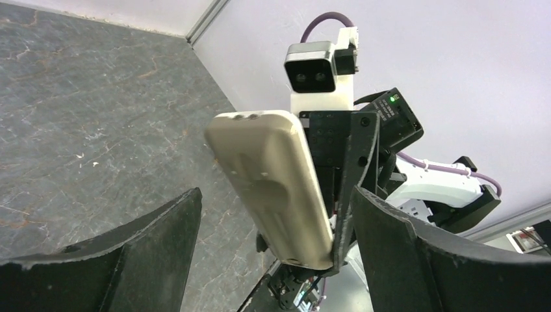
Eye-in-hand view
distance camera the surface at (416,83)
Roughly 747 mm
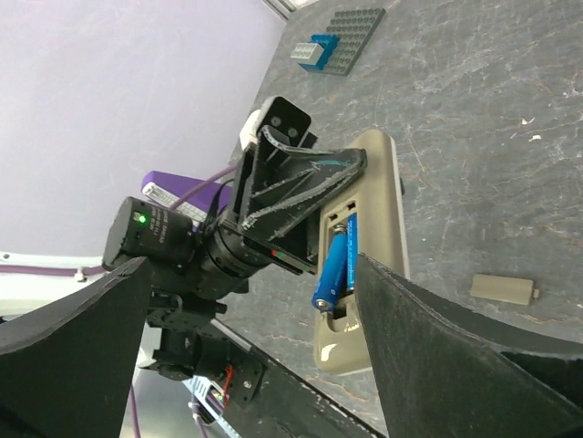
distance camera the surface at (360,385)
Roughly 467 mm
